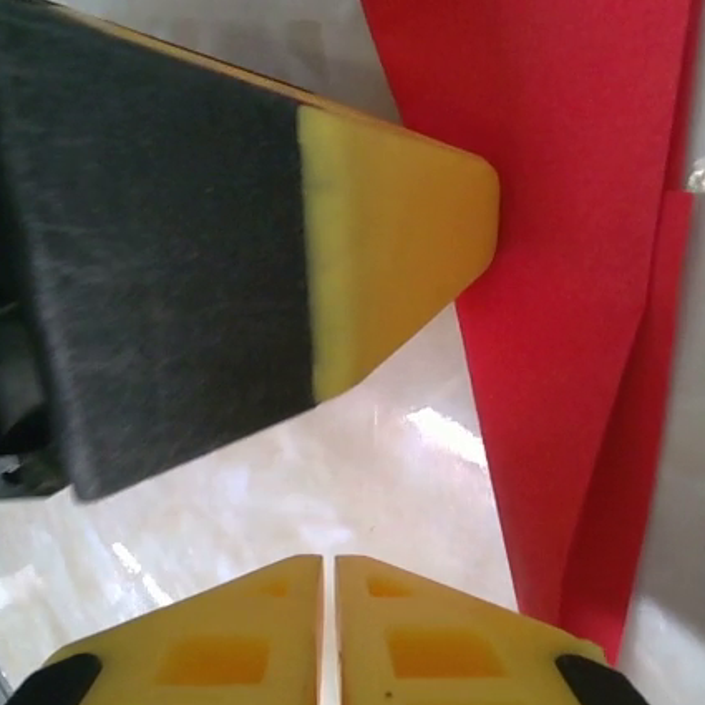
the matte red paper sheet at 534,50 approach depth from the jaw tips: 3.5 cm.
required lateral move for the matte red paper sheet at 534,50: Right.
